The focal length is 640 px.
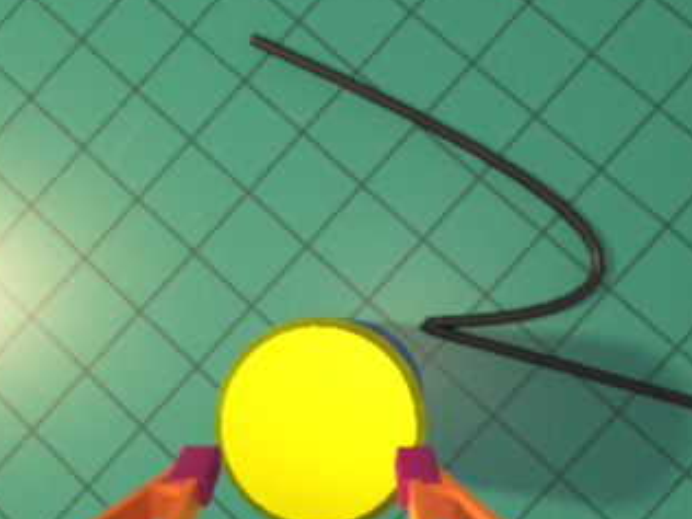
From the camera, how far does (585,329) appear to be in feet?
1.036

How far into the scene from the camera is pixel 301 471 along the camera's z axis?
0.215 m

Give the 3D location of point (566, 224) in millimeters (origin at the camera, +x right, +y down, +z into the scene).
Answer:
(111, -17, 322)

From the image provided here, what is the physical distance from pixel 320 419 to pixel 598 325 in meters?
0.168

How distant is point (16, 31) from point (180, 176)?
0.416 ft

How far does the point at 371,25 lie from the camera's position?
13.53 inches

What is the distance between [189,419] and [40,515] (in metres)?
0.094

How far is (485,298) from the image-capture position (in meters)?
0.322

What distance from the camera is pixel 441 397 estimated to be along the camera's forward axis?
319 millimetres

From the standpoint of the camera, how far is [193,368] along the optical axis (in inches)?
13.15

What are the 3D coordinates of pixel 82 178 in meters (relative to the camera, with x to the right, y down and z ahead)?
(-0.142, -0.043, 0.351)

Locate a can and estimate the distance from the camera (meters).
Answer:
[318, 421], 0.216 meters

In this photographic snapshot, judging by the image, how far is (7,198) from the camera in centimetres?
35.5

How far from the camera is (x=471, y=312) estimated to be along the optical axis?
1.058 ft
